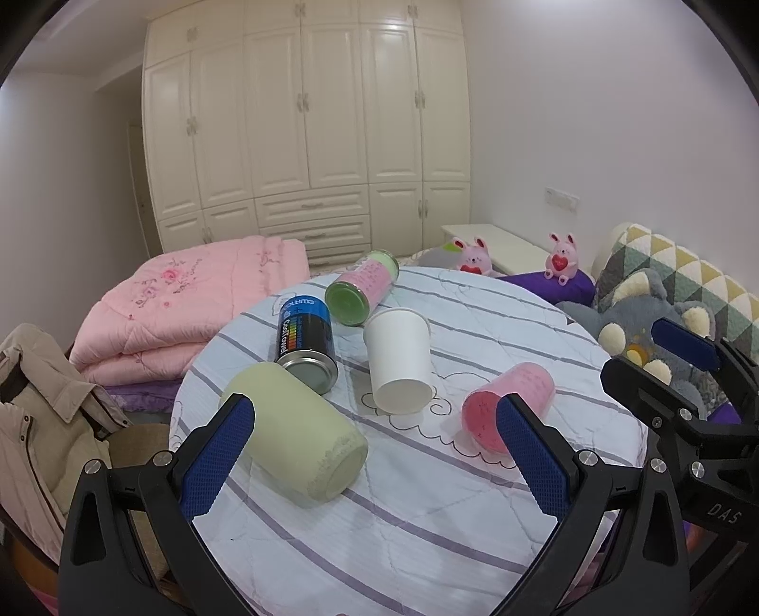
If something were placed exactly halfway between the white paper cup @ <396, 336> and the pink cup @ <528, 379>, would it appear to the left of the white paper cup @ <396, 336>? No.
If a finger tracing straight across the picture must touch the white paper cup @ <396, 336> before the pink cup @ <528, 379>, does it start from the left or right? Left.
